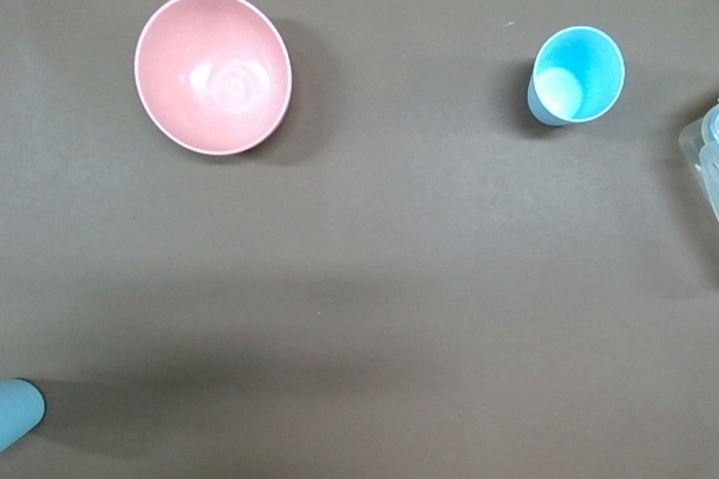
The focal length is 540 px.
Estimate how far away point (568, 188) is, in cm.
53.6
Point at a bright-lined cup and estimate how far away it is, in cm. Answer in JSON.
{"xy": [578, 79], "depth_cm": 51.1}
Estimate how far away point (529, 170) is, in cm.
53.2
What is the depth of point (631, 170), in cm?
53.5
